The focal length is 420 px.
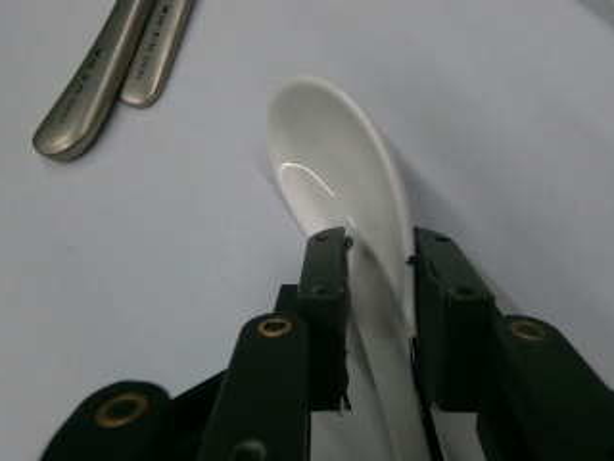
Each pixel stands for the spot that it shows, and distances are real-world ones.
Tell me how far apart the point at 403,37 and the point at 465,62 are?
22 millimetres

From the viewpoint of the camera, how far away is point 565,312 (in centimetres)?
10.1

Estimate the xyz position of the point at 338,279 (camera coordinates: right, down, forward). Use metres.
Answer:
(0.006, 0.009, 0.075)

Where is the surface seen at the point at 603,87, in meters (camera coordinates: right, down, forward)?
(0.089, -0.043, 0.118)

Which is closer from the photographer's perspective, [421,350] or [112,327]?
[421,350]

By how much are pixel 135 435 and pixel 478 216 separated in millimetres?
96

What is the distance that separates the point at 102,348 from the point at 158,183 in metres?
0.05

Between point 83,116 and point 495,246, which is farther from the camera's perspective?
point 83,116

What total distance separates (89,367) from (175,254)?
0.122 ft

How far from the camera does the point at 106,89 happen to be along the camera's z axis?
0.14 metres

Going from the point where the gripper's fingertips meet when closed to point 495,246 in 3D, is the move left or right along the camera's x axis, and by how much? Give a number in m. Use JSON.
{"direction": "right", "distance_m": 0.034}

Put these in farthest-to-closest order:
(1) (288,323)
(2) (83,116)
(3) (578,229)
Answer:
(2) (83,116), (3) (578,229), (1) (288,323)

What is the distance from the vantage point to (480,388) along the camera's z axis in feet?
0.22

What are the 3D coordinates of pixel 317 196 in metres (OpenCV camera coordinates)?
(0.003, -0.008, 0.103)

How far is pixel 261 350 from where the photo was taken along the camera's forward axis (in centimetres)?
6.2

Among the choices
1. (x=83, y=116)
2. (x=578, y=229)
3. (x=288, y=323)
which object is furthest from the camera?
(x=83, y=116)

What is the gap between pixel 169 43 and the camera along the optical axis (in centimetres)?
14.4

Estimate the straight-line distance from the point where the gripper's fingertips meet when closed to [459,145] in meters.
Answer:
0.04

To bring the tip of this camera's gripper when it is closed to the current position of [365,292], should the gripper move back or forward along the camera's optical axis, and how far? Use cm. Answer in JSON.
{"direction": "back", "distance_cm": 1.9}

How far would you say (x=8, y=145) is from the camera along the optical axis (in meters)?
0.14

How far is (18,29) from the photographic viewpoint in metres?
0.16

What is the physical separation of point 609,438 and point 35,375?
131 mm

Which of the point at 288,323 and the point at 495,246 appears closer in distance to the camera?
the point at 288,323

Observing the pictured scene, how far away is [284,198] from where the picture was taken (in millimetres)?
113

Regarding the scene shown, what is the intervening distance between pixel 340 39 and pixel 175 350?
109 millimetres

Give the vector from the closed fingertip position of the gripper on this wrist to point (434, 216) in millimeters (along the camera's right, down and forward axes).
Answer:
(19, -11, 3)

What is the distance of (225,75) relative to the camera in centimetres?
14.0
